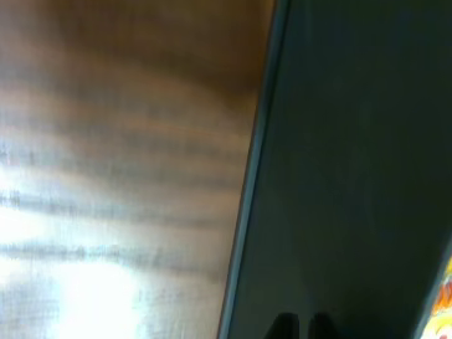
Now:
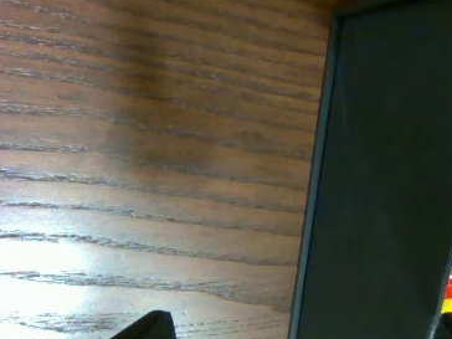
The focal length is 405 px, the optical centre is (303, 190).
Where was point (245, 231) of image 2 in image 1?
[164, 178]
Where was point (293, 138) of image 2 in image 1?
[232, 54]
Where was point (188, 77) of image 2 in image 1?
out of view
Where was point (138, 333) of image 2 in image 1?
on the gripper
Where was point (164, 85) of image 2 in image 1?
out of view
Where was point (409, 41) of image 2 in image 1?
out of view
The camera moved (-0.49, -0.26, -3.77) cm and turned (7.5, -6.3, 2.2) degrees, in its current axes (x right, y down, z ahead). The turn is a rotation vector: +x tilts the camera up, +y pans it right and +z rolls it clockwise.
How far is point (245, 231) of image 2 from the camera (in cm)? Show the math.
Match in image 1: (164, 178)
Lens distortion: small
Without the rotation = (164, 178) rotated by (-7.5, 6.3, -2.2) degrees = (212, 235)
Parallax in x = 212 − 245 = -33 px
Pixels from centre = 212 − 303 = -91 px
Depth = (focal length × move right − pixels from centre × move ahead) / parallax = (405 × (-0.49) − (-91) × (-3.77)) / (-33) = (-198.45 − 343.07) / (-33) = -541.52 / (-33) = 16.4 cm
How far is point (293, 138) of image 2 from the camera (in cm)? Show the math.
Match in image 1: (232, 54)
Lens distortion: small
Without the rotation = (232, 54) rotated by (-7.5, 6.3, -2.2) degrees = (275, 114)
Parallax in y = 114 − 138 = -24 px
Pixels from centre = 114 − 190 = -76 px
Depth = (focal length × move down − pixels from centre × move ahead) / parallax = (405 × (-0.26) − (-76) × (-3.77)) / (-24) = (-105.3 − 286.52) / (-24) = -391.82 / (-24) = 16.3 cm
